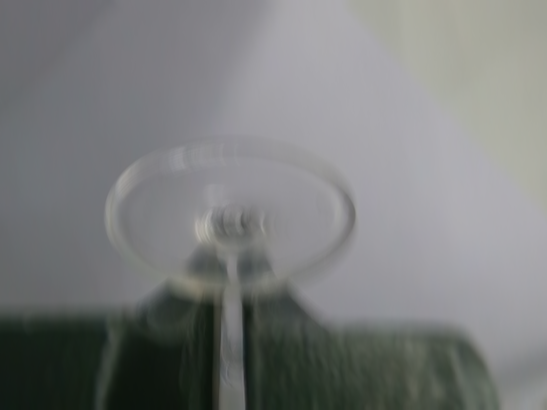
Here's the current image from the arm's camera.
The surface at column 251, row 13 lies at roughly 25.5 inches from the camera.
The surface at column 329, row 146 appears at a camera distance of 25.5 inches.
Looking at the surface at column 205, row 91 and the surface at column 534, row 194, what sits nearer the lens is the surface at column 205, row 91.
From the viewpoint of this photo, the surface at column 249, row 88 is 25.5 inches away.
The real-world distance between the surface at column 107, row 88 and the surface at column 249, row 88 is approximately 9.8 inches.
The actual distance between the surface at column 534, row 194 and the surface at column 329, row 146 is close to 17.6 inches.
